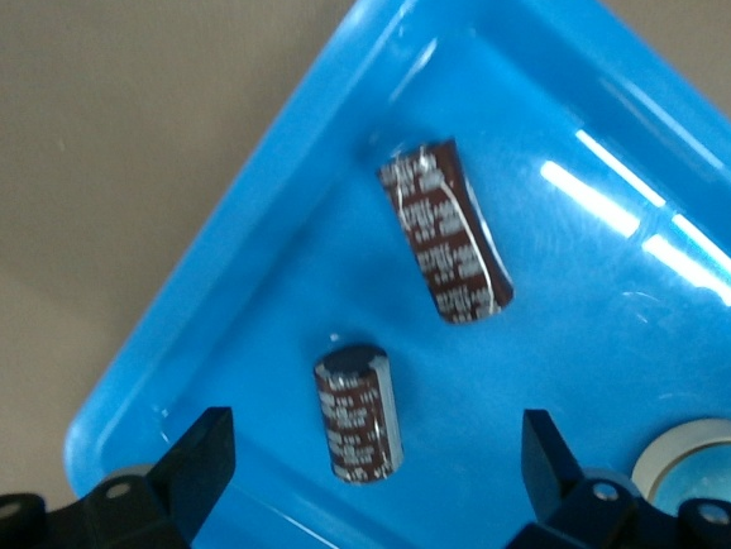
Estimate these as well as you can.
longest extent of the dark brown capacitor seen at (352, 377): 51 millimeters.
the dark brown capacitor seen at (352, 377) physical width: 27 millimeters.
